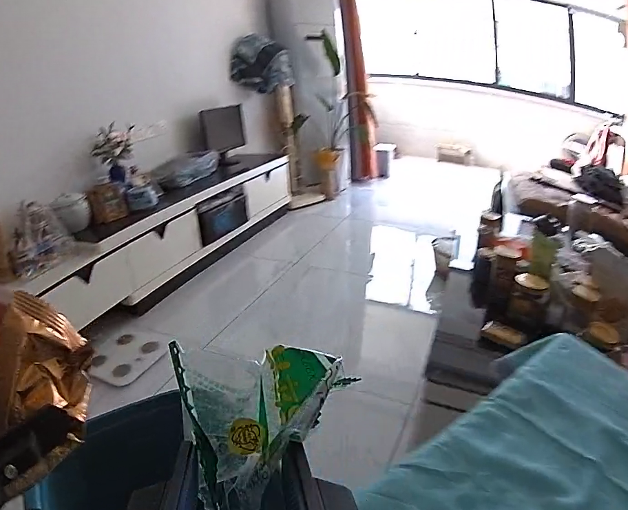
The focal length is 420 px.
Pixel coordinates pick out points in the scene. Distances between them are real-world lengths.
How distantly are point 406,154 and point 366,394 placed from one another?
409.2cm

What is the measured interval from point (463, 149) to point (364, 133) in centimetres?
168.7

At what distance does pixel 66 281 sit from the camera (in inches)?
54.82

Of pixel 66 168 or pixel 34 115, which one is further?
pixel 66 168

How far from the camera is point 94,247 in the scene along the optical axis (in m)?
1.53

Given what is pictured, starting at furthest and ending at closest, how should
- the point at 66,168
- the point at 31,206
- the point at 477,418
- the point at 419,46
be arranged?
the point at 419,46 > the point at 66,168 > the point at 31,206 > the point at 477,418

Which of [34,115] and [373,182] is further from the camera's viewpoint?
[373,182]

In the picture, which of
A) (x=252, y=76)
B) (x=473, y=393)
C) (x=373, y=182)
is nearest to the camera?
(x=473, y=393)

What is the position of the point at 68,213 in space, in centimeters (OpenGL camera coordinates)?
(-101.7, 22.3, -157.9)

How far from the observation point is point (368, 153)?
3709 mm

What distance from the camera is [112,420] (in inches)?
13.10

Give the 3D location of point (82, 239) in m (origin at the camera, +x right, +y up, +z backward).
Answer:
(-0.930, 0.097, -1.554)

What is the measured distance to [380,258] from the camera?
7.711 ft

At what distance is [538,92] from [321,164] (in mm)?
2935

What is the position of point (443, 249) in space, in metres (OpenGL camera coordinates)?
(0.658, 0.049, -2.096)

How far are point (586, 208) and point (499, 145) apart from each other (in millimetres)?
3341

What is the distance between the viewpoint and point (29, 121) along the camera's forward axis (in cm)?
147.4

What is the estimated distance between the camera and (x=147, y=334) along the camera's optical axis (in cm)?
164.5

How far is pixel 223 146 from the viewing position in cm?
270.7

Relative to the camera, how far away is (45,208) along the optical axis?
149.0 centimetres

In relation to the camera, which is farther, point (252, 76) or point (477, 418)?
point (252, 76)

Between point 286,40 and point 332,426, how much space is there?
9.674ft

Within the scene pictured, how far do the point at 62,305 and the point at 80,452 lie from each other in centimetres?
129.0
